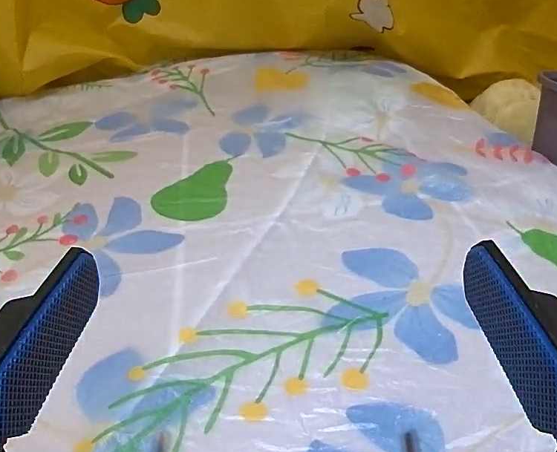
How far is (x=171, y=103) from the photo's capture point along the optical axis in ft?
1.581

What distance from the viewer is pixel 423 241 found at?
304mm

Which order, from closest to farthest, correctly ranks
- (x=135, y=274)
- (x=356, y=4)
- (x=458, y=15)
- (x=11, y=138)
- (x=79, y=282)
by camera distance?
(x=79, y=282), (x=135, y=274), (x=11, y=138), (x=356, y=4), (x=458, y=15)

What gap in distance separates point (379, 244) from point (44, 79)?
0.429 meters

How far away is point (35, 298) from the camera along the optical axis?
0.295 feet

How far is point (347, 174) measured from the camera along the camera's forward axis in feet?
1.231

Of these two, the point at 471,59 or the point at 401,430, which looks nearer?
the point at 401,430

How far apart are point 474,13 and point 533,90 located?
16.3 cm

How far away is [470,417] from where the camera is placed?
0.643 ft

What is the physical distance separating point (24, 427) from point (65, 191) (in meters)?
0.319

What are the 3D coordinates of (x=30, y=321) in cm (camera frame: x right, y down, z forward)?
(-5.1, 2.2, 8.3)

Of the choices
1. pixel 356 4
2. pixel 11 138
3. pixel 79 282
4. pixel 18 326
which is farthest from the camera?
pixel 356 4

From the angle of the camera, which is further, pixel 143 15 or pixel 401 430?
pixel 143 15

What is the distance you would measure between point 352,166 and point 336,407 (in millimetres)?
228

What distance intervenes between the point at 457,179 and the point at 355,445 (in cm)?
24.9

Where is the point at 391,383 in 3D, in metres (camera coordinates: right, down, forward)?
(0.056, 0.082, 0.217)

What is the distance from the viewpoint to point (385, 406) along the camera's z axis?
0.678ft

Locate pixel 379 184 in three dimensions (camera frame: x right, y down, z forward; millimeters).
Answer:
(82, -32, 362)

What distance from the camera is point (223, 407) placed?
208mm

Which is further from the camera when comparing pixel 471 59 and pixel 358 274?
pixel 471 59

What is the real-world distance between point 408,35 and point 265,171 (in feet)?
1.051

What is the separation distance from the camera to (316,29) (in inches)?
20.64

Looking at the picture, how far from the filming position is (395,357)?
0.230m
